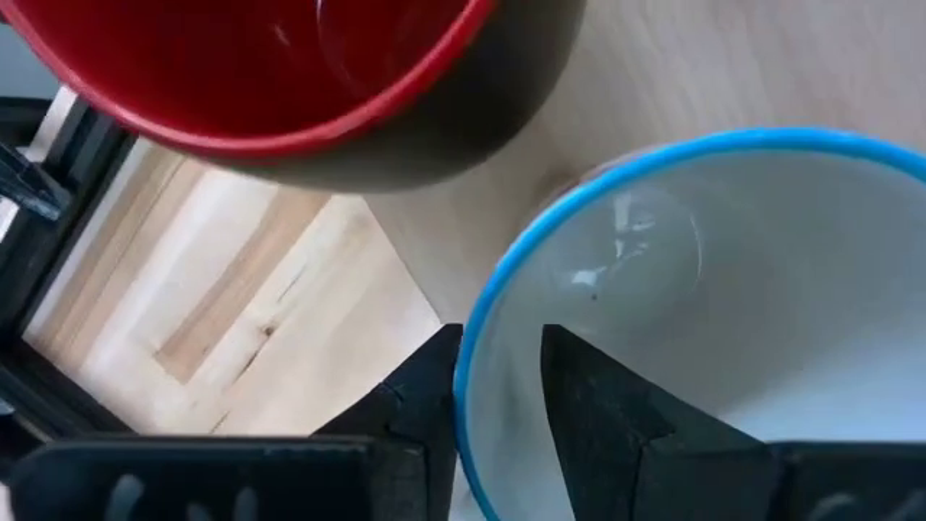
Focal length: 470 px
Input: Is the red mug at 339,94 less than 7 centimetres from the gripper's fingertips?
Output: No.
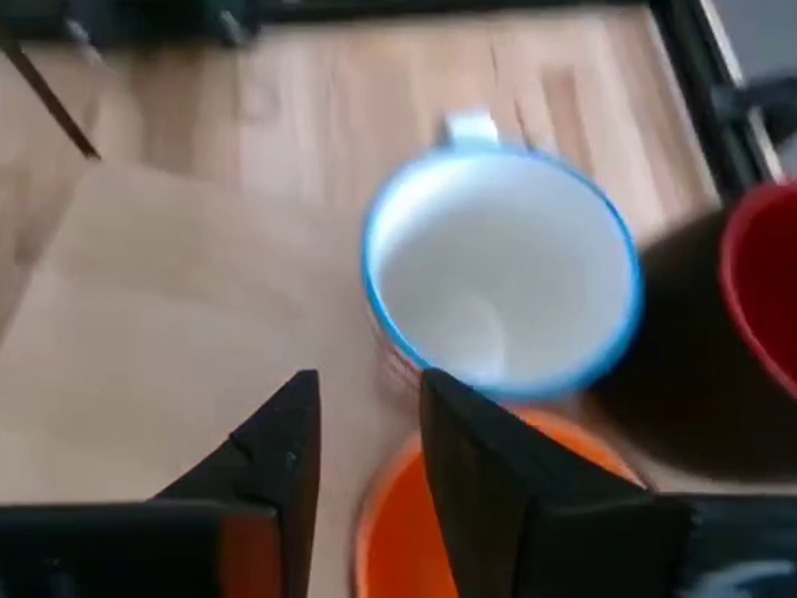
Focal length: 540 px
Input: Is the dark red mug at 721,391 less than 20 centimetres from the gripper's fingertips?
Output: Yes.
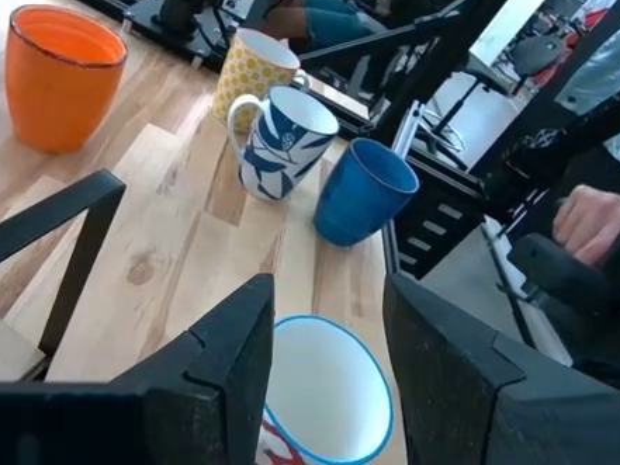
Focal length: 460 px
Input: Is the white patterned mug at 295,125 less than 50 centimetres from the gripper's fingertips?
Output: Yes.
